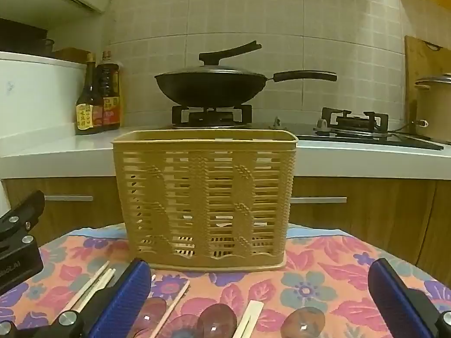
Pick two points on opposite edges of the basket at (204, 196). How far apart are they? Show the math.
True size ≈ 16.4 cm
Opposite edges: (201, 270), (205, 128)
Apparent size = √((205 − 201)² + (270 − 128)²) = 142 px
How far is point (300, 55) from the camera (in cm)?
92.9
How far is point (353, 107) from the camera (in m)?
1.003
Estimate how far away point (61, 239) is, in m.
0.304
